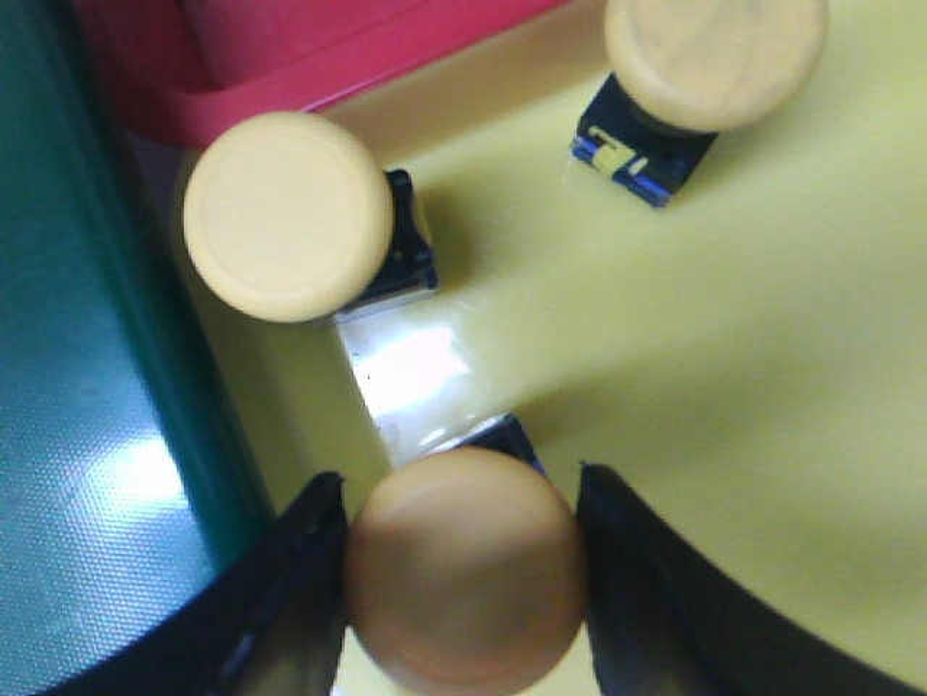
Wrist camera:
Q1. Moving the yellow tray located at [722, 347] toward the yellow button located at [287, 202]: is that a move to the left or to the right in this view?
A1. left

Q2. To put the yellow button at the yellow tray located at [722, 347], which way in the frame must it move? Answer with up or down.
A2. down

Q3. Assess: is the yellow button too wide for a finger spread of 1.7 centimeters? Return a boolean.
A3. True

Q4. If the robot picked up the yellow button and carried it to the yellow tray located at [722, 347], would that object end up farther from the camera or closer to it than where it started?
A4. farther

